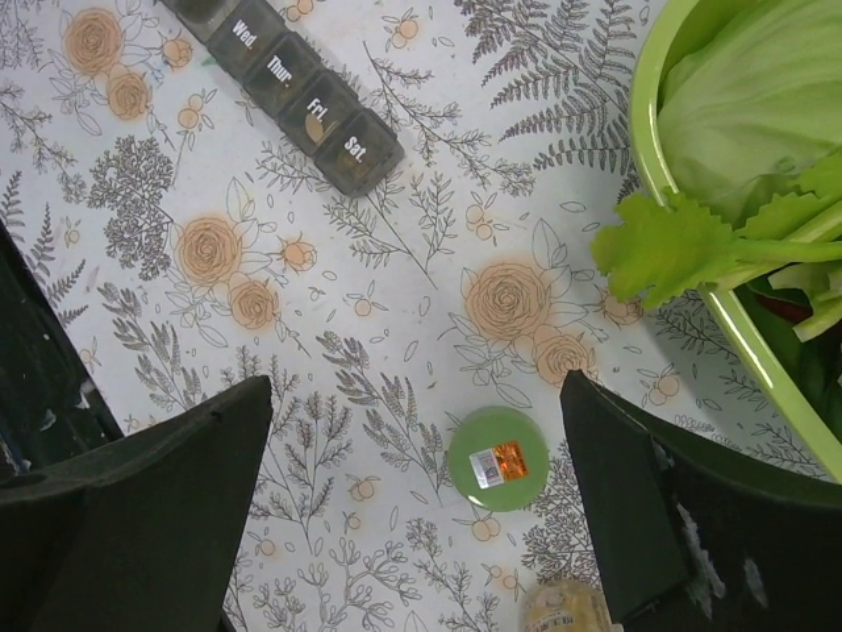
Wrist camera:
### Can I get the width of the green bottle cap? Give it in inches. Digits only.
1.9

